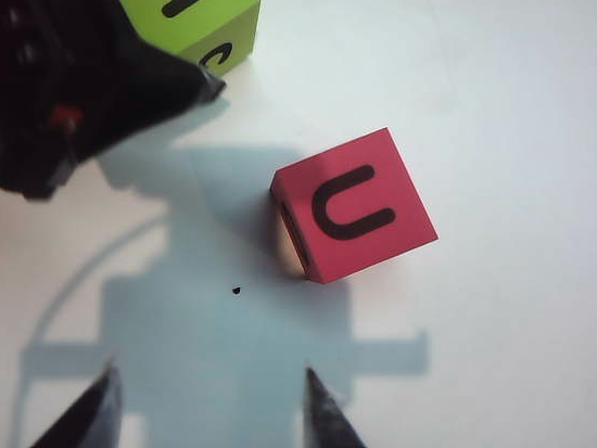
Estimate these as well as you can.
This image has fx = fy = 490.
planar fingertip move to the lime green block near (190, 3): Left by 0.8 inches / up by 1.5 inches.
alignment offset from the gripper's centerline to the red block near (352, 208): Right by 1.8 inches / down by 1.2 inches.
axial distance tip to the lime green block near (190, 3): 6.0 inches.
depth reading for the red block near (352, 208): 7.8 inches.
